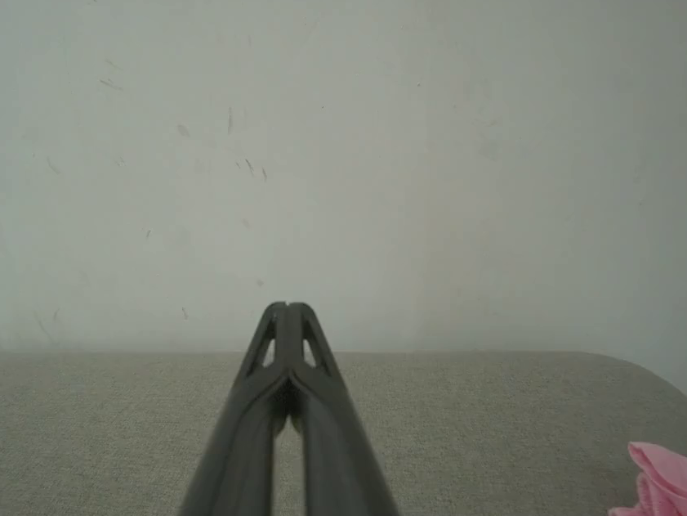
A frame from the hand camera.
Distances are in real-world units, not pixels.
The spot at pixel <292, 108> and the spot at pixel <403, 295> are 28.3 centimeters apart.
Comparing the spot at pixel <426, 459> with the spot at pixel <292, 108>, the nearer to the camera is the spot at pixel <426, 459>.
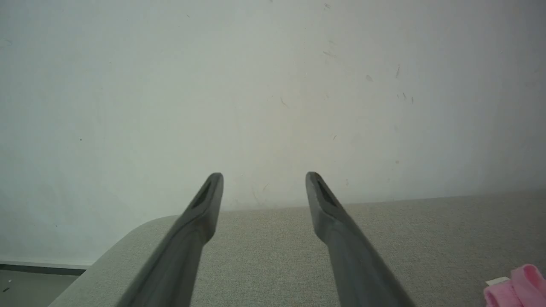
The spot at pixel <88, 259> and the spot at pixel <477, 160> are 134.0 centimeters apart.
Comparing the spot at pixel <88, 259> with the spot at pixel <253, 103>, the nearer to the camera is the spot at pixel <253, 103>.
